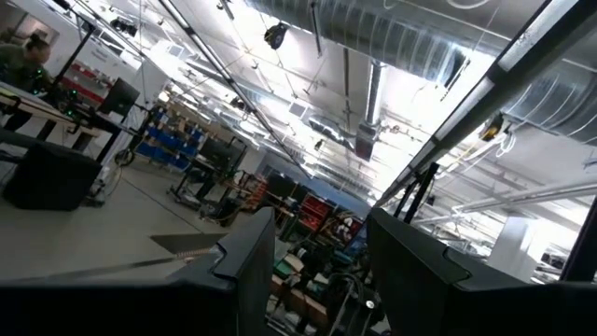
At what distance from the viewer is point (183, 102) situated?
595.0 cm

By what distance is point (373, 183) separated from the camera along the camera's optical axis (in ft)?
18.58

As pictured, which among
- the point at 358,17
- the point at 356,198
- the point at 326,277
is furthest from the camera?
the point at 356,198

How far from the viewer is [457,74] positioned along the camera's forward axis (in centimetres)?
221.0

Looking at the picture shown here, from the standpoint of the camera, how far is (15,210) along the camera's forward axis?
103.33 inches

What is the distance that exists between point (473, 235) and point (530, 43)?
4452 mm

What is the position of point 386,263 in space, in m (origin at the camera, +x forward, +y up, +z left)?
(0.086, -0.027, -0.025)

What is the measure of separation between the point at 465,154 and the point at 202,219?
4.35 metres

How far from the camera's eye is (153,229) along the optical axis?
12.864 ft

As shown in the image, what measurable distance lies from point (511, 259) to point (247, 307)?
15.018 feet

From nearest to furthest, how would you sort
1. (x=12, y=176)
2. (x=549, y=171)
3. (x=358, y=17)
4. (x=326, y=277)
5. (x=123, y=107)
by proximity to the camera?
1. (x=326, y=277)
2. (x=358, y=17)
3. (x=12, y=176)
4. (x=549, y=171)
5. (x=123, y=107)

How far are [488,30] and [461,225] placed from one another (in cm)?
382.0

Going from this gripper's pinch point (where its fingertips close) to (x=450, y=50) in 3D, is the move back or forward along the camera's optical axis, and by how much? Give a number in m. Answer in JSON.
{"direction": "forward", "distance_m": 2.030}

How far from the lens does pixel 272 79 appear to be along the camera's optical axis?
5.45 meters

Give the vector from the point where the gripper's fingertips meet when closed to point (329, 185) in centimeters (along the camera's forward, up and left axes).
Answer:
(572.3, -26.5, -55.4)

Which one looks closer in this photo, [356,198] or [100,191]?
[100,191]

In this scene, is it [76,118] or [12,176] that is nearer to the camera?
[12,176]

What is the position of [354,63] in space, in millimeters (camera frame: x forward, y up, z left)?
(3756, 1340, -679)

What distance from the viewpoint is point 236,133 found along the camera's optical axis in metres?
6.11

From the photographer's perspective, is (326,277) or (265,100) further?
(265,100)

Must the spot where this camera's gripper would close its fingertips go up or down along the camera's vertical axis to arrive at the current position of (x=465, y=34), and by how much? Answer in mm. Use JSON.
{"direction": "up", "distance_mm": 964}

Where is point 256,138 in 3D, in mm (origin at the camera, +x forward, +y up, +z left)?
(6139, 647, 900)

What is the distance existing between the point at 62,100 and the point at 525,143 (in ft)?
16.63

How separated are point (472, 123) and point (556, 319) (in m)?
2.31

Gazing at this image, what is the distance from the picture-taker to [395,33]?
231.0 cm

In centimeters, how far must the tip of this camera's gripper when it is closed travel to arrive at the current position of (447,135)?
253.3

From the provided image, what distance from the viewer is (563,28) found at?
1.13m
